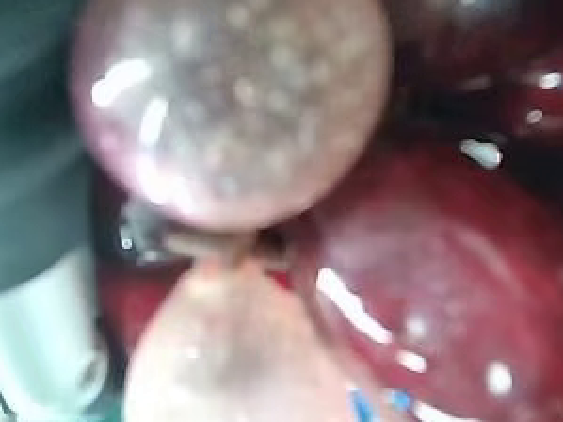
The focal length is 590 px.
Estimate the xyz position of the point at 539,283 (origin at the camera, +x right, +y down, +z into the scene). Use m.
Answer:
(0.027, 0.008, 0.066)

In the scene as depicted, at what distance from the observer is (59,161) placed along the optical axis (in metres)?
0.06

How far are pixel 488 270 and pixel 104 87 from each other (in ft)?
0.15

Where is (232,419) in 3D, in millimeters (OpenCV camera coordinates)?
(-7, 28, 79)

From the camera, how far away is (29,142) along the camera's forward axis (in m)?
0.06

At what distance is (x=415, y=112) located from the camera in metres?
0.07

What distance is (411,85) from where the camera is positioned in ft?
0.24

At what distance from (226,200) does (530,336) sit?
0.04m

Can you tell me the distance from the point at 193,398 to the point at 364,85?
0.152 ft

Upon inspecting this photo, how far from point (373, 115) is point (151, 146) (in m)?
0.02

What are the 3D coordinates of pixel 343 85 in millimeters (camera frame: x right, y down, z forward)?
(6, -13, 62)

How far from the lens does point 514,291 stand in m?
0.07

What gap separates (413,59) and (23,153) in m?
0.04

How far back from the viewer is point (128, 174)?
0.06 m

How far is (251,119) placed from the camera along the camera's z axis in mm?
61

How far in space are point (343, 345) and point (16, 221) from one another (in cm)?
4.0

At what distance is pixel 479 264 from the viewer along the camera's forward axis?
66mm

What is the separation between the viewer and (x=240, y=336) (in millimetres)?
80
